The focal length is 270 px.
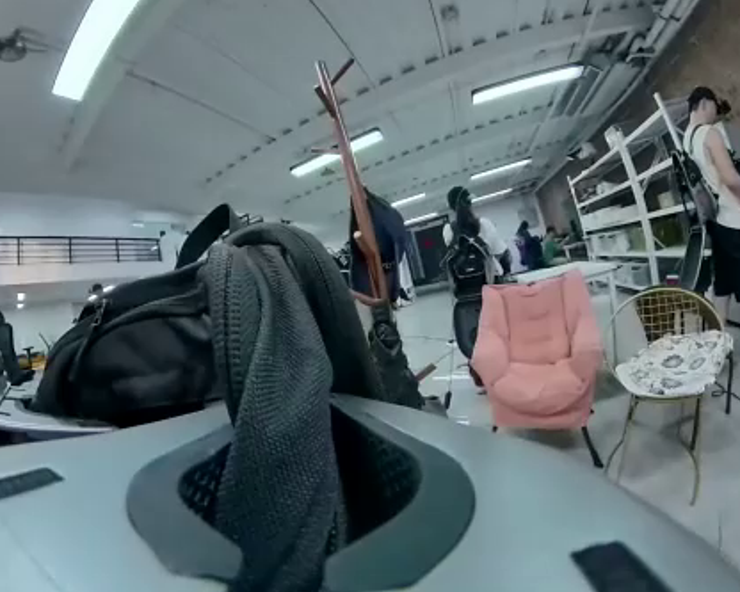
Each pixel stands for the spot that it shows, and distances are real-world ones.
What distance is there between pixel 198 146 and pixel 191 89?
0.94 meters

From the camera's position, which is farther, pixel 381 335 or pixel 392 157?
pixel 392 157

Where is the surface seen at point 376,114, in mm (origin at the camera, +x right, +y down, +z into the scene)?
(144, -2033, 2662)

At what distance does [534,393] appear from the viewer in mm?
1220

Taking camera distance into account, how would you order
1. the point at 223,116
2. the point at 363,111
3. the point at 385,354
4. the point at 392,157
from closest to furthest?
the point at 385,354
the point at 223,116
the point at 363,111
the point at 392,157

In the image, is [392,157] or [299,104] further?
[392,157]

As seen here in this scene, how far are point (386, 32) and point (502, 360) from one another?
8.163 ft

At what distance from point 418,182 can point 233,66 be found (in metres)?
4.73

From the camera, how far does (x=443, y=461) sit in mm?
89

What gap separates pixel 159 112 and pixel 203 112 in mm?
422

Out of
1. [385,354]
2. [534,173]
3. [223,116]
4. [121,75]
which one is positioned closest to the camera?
[385,354]

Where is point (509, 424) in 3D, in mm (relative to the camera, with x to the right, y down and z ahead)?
(723, 651, 1299)

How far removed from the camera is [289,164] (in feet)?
11.20

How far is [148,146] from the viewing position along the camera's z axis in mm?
1938

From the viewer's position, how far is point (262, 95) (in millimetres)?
1916

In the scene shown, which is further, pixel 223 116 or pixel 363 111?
pixel 363 111

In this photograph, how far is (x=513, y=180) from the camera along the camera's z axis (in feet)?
19.03

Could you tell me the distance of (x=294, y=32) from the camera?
53.29 inches

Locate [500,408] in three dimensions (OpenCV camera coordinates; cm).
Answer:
(68.0, 57.5, 133.4)

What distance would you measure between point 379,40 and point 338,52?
0.36m

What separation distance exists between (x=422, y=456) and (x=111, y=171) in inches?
151.92

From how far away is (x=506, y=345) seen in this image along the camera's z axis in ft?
5.25

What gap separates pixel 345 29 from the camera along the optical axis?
1463 millimetres
